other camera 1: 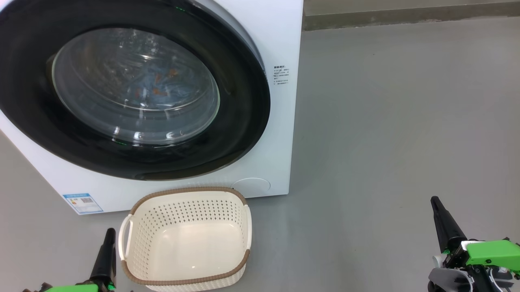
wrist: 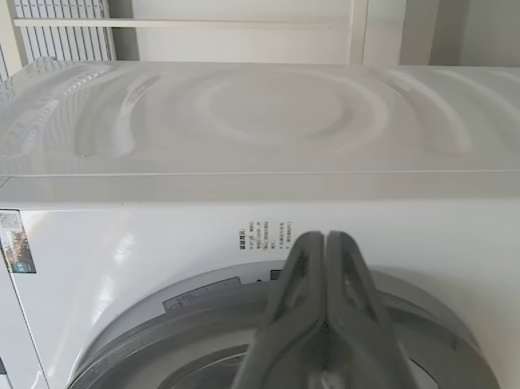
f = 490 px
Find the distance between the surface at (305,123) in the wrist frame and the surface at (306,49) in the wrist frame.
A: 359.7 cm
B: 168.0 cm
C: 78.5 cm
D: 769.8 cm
C
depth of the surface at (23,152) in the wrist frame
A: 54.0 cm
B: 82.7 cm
A
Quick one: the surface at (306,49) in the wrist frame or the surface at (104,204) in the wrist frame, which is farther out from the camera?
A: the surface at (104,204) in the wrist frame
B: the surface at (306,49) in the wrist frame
B
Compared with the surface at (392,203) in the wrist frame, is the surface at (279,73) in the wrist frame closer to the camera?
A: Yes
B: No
B
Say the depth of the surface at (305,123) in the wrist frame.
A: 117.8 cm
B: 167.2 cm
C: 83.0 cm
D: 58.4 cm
D
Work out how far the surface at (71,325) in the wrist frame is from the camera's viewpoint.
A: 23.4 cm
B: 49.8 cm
B
